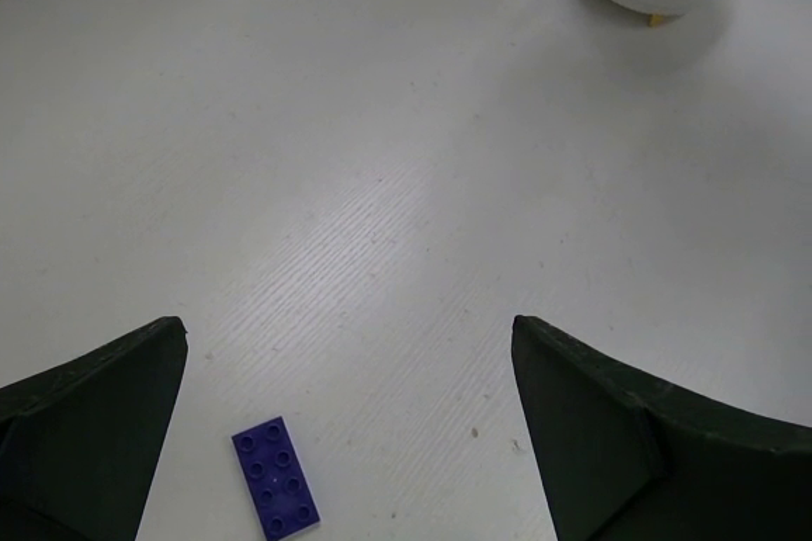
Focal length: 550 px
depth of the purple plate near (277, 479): 0.315 m
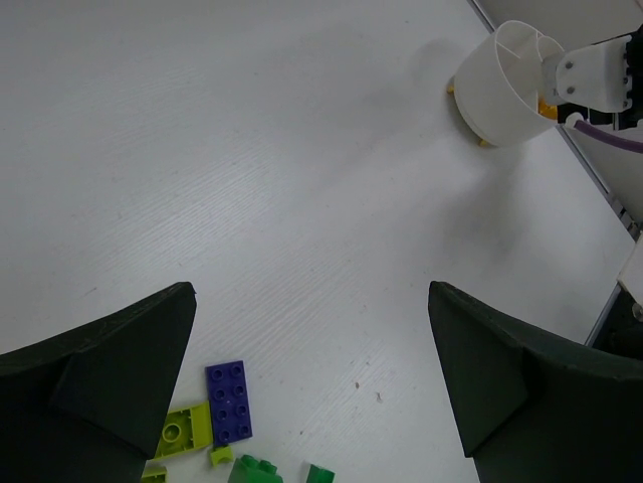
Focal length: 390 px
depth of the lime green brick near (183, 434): 0.297 m
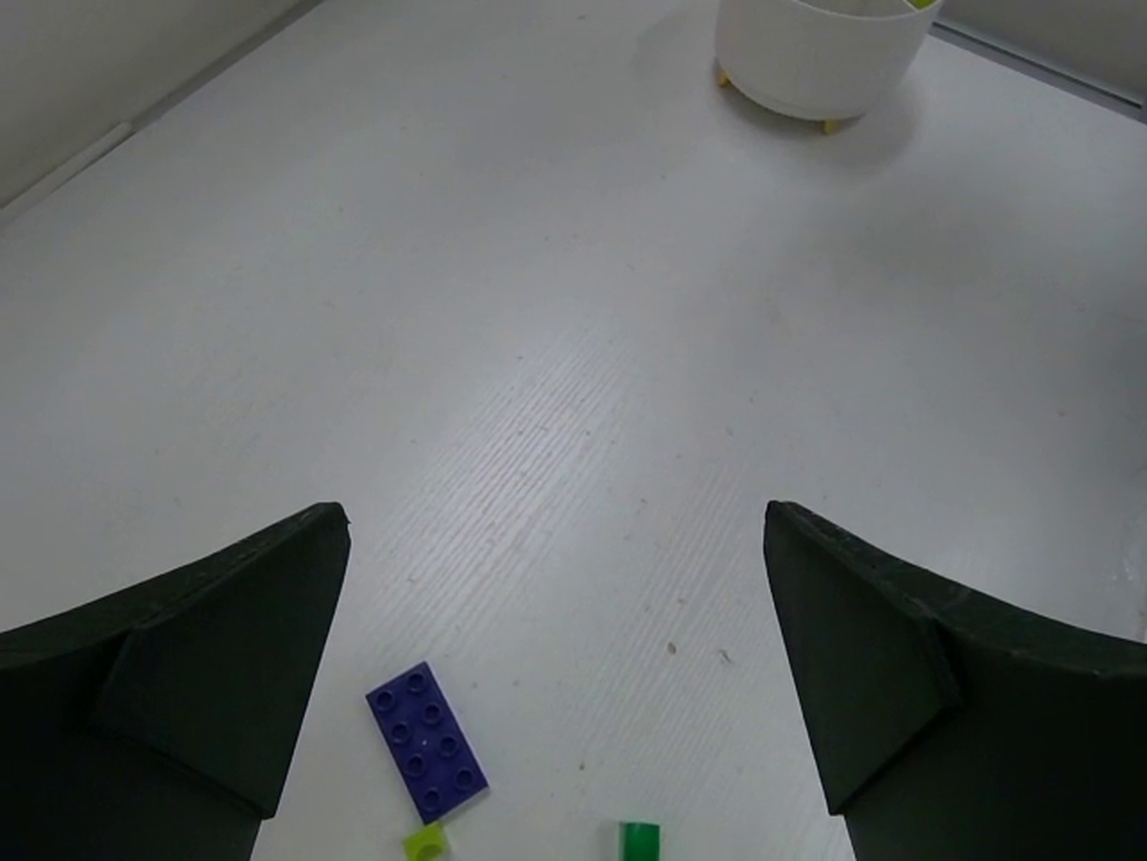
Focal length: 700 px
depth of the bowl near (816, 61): 0.469 m
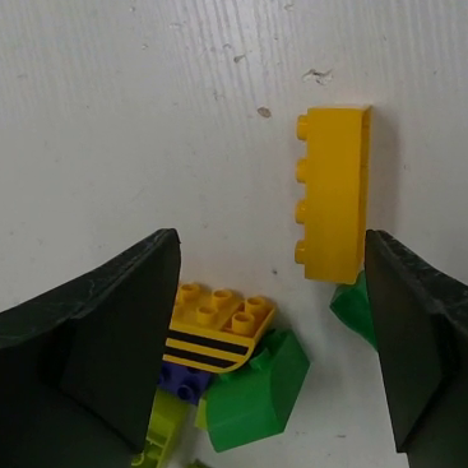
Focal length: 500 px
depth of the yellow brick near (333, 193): 0.177 m
